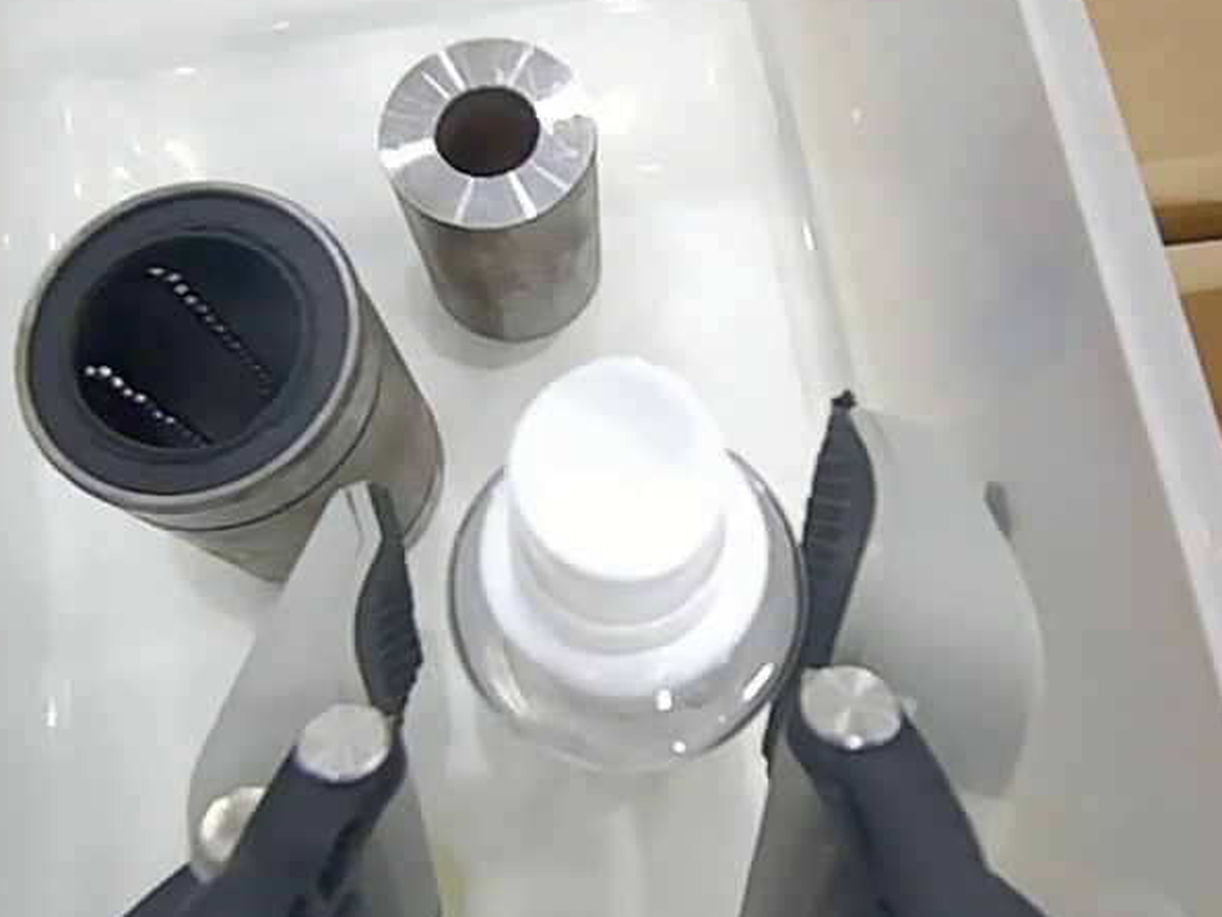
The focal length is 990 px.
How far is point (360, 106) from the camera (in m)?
0.230
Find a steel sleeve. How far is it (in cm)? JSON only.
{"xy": [500, 209], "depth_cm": 16.7}
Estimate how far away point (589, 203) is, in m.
0.179
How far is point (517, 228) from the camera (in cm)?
16.8
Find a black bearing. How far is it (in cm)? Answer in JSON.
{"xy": [215, 372], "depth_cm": 17.5}
